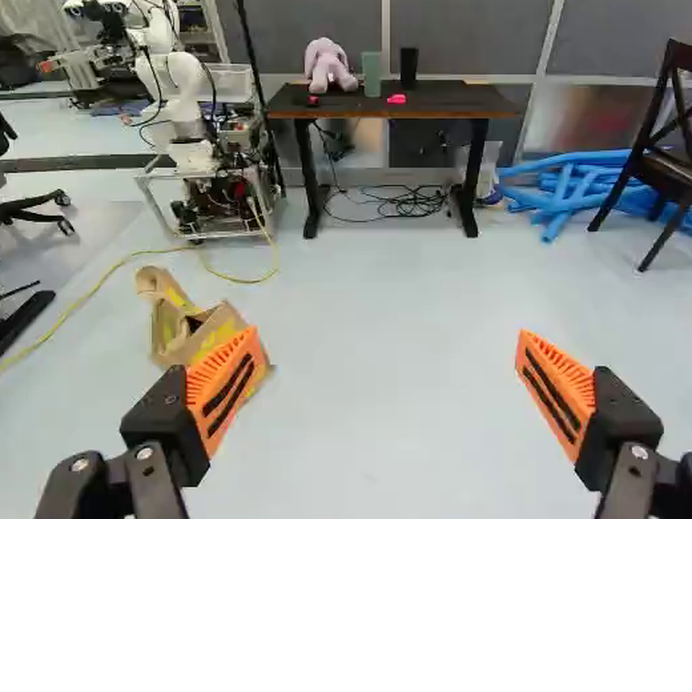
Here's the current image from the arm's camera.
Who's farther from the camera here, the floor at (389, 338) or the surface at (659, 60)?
surface at (659, 60)
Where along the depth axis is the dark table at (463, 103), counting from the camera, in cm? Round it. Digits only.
134
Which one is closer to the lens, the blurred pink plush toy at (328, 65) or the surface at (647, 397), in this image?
surface at (647, 397)
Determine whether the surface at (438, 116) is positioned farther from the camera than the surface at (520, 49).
No
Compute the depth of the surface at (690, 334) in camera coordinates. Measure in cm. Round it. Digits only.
107
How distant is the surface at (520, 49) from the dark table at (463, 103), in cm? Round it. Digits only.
59
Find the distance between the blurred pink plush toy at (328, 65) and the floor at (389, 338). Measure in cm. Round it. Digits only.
124
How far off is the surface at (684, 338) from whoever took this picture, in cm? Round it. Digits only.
106
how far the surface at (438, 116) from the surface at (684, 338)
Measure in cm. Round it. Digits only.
133
